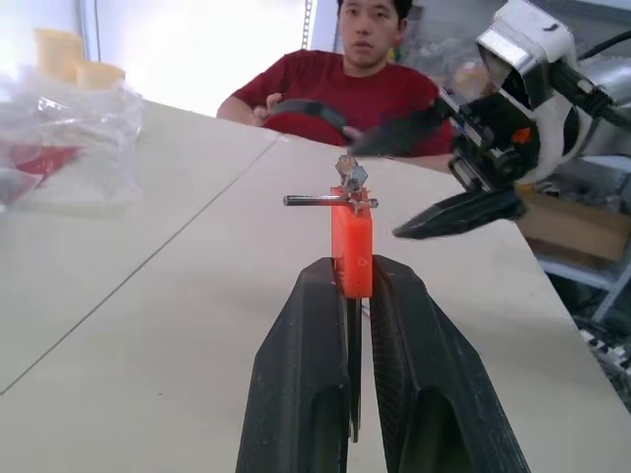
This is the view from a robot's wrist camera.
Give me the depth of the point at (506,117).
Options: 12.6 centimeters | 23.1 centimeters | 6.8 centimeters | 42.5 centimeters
23.1 centimeters

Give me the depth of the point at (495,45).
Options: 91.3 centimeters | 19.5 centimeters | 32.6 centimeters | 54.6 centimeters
19.5 centimeters

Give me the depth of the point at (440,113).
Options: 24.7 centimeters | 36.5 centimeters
24.7 centimeters

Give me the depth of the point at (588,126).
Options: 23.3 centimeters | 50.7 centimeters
23.3 centimeters

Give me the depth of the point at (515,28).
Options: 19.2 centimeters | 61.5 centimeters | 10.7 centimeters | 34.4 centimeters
19.2 centimeters

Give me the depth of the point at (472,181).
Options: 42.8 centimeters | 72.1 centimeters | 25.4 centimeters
25.4 centimeters

